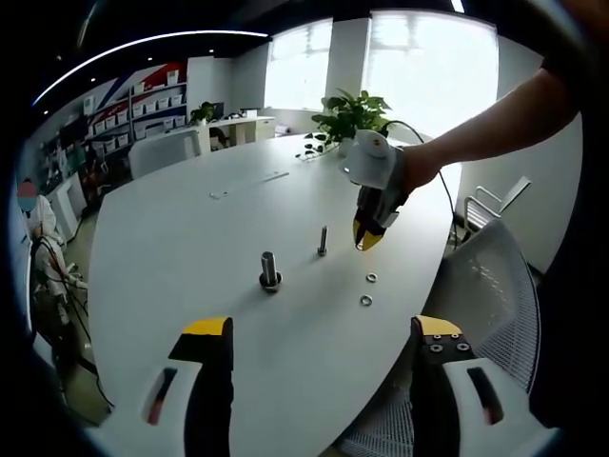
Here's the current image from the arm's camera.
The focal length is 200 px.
Q: Point (162, 162) from point (203, 289), distance? Give it in m.
A: 0.977 m
Q: Point (461, 266) from point (245, 279), distance? Give it in m.
A: 0.426 m
Q: Point (407, 323) from point (261, 348), distance? Give it in m.
A: 0.214 m
Q: Compared to point (407, 323), how much farther from the lens is point (245, 279)? Give it in m.
A: 0.051 m
